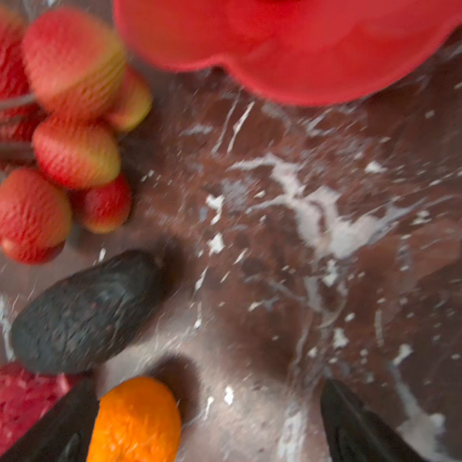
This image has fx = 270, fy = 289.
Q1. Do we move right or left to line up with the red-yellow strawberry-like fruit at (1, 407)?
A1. left

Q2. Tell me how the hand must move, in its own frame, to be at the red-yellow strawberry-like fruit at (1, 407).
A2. left by 11.2cm, down by 5.7cm, forward by 3.2cm

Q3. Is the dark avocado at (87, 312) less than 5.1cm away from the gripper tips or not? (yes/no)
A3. no

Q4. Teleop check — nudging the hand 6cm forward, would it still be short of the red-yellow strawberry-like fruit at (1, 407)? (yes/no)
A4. no

